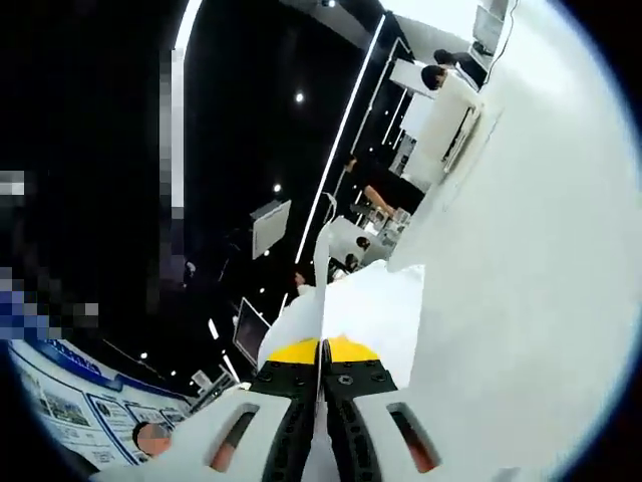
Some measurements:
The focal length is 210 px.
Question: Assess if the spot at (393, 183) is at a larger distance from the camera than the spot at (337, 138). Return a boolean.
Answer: False

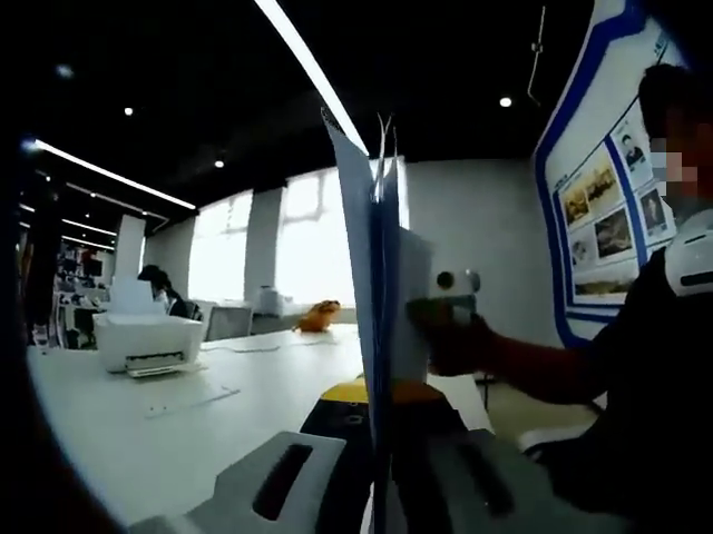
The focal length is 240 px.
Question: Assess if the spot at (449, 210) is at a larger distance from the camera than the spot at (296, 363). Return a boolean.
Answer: True

